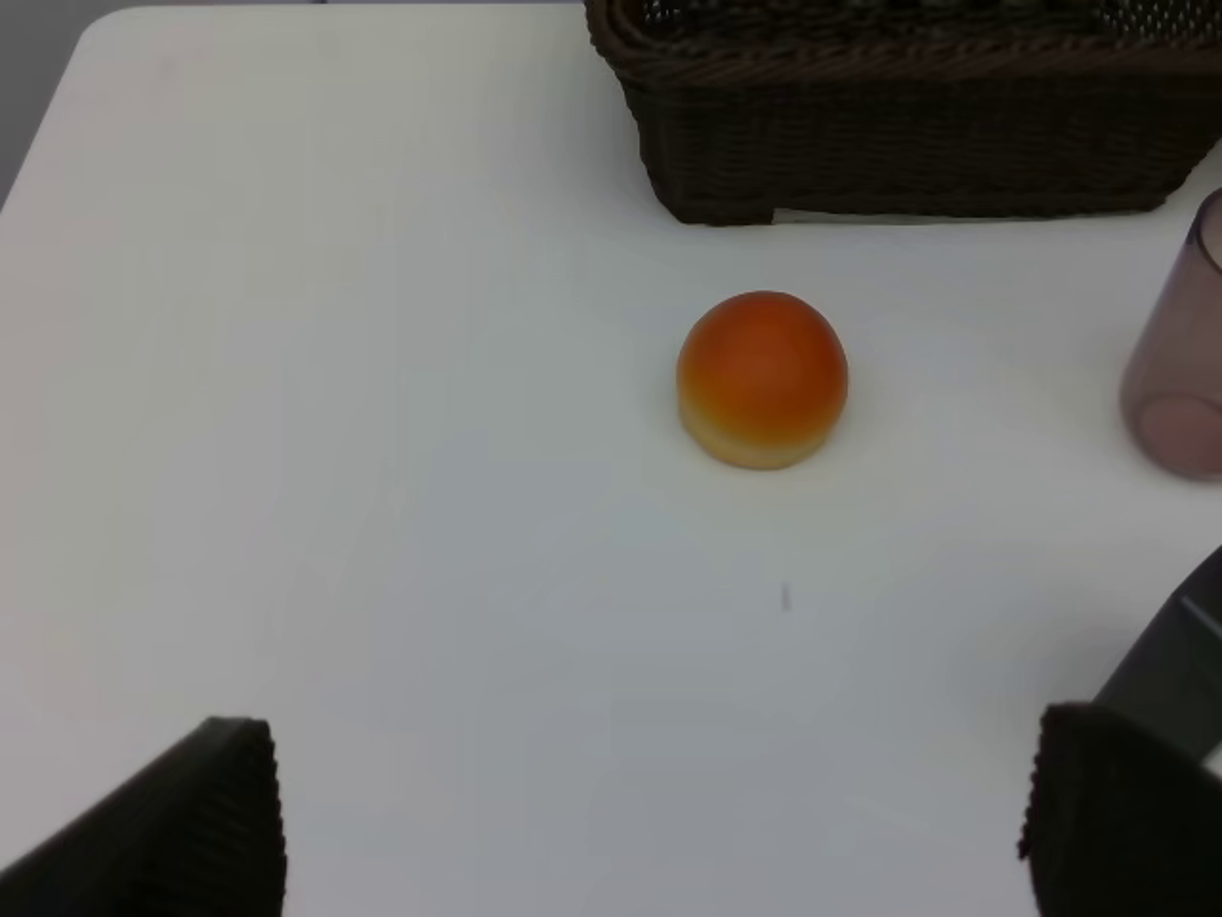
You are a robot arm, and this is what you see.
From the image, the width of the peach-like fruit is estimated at 6 centimetres.
